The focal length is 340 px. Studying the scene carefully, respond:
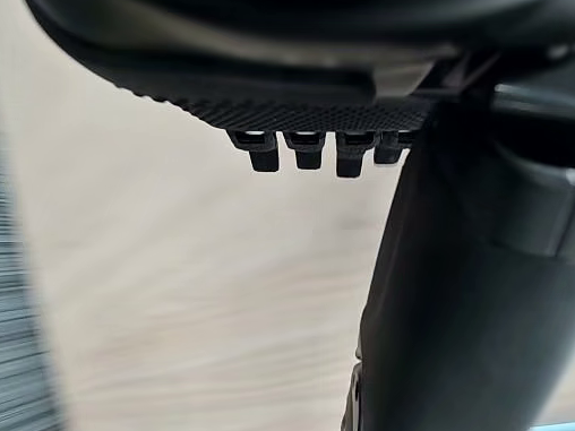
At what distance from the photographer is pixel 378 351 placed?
0.188 ft

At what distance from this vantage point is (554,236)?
0.133ft

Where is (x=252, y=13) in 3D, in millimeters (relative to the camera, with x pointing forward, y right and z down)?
(45, -4, -26)

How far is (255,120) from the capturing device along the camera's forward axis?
8.0 centimetres

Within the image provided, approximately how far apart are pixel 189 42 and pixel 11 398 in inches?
26.14

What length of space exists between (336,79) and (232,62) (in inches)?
0.61

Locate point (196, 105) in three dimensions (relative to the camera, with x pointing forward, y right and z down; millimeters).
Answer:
(70, -18, -22)

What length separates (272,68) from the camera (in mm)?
52

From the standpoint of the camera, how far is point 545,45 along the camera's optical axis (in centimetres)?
4.2

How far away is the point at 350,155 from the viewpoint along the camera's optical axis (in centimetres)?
17.4

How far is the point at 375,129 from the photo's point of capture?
7.6cm

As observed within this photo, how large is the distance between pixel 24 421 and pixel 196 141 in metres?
0.487

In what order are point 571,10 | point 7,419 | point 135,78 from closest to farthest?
point 571,10, point 135,78, point 7,419

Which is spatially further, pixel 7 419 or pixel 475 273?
pixel 7 419

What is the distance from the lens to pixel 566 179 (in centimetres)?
3.8

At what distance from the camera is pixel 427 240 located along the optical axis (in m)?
0.047

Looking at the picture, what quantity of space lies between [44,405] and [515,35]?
2.299ft

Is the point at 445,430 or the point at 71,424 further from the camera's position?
the point at 71,424

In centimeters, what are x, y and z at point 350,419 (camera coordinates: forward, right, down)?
(7.1, 1.4, 4.4)

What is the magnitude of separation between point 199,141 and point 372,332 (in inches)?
13.75

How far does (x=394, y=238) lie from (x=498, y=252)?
0.016 meters

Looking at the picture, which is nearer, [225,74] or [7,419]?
[225,74]

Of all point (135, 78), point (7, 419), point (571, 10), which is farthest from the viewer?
point (7, 419)
